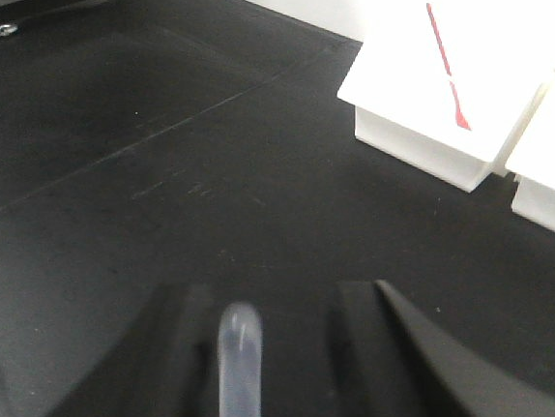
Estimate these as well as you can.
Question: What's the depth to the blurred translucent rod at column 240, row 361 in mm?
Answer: 311

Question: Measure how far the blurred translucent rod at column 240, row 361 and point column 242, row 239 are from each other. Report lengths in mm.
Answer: 113

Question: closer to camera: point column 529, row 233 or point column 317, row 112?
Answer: point column 529, row 233

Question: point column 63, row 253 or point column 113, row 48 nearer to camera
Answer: point column 63, row 253

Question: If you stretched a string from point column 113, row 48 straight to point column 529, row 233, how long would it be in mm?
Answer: 592

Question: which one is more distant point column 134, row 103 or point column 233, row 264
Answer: point column 134, row 103

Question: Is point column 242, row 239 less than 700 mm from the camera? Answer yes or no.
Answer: Yes

